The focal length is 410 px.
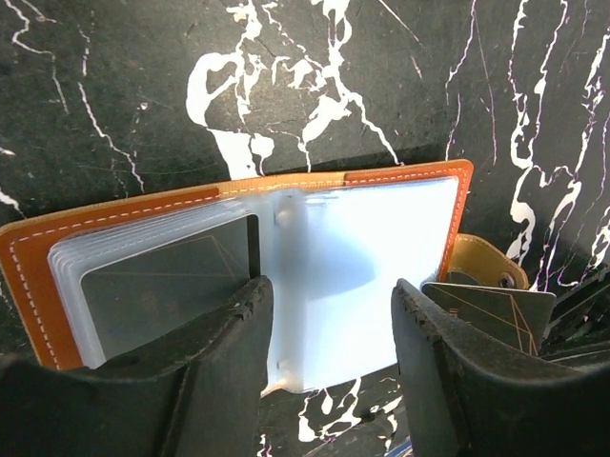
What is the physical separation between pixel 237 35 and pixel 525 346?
162 mm

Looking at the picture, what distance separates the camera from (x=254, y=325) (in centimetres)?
11.4

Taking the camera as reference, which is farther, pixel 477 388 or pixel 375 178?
pixel 375 178

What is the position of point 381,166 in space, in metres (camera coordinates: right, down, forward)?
(0.030, -0.024, 0.159)

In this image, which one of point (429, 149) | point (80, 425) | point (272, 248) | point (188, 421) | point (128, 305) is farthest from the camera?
point (429, 149)

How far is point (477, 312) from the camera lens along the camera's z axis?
17.3 centimetres

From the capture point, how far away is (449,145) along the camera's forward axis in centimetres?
17.1

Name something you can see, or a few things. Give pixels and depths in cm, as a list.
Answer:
- dark credit card (497, 305): 17.0 cm
- open card holder (29, 258): 10.8 cm
- sleeve (368, 239): 15.1 cm

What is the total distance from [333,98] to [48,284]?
0.099 meters

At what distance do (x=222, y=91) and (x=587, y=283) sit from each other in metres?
0.335

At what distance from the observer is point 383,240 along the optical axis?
0.508 feet

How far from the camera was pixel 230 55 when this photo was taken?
116mm

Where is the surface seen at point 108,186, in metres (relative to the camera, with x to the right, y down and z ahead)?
(-0.054, -0.012, 0.118)

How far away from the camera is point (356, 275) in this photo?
15.7 cm

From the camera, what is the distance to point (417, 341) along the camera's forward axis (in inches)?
3.64

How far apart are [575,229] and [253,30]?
0.252 m

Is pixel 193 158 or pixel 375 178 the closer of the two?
pixel 193 158

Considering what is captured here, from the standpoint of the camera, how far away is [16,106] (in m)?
0.100
